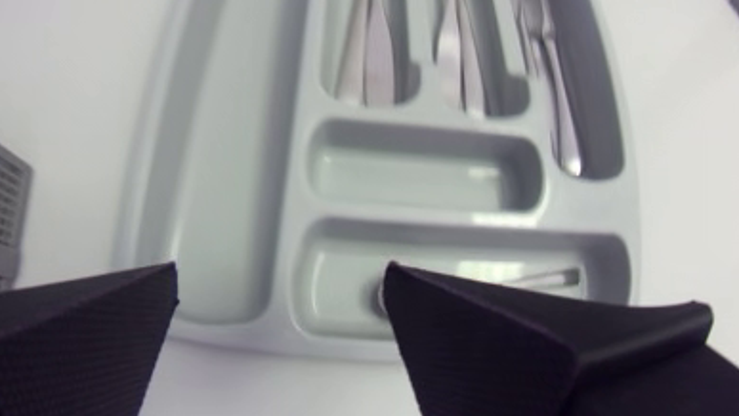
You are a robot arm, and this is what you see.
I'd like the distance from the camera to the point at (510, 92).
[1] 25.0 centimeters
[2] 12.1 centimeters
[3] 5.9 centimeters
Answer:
[1] 25.0 centimeters
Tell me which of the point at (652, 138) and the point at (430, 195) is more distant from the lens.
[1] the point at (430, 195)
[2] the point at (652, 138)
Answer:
[2] the point at (652, 138)
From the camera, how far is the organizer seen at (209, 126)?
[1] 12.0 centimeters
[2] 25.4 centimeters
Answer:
[2] 25.4 centimeters
